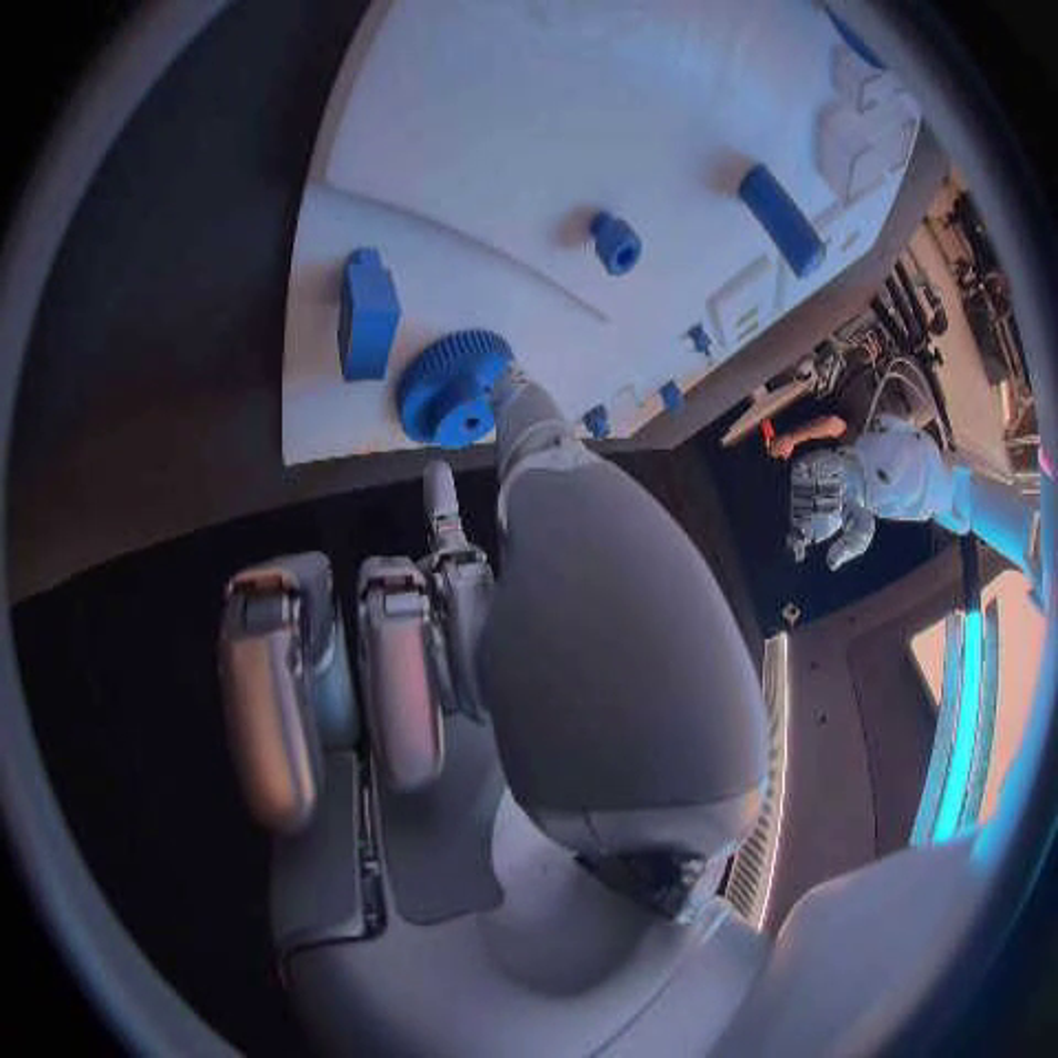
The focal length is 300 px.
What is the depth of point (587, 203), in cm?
6.8
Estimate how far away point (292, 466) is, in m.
0.130
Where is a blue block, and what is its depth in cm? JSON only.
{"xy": [369, 314], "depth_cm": 5.9}
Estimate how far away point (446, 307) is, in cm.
9.6
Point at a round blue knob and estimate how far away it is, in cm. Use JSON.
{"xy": [441, 397], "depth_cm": 12.2}
